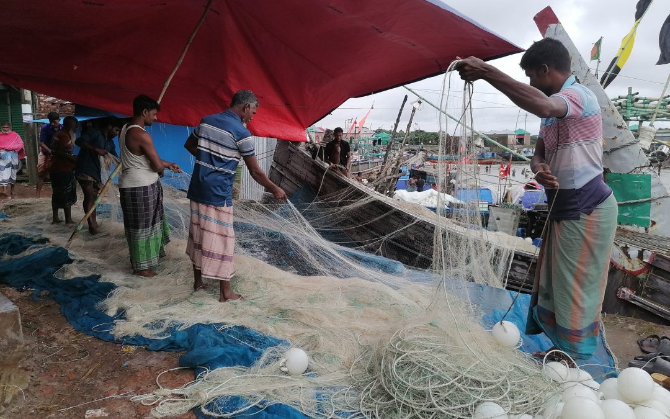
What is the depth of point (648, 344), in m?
3.314
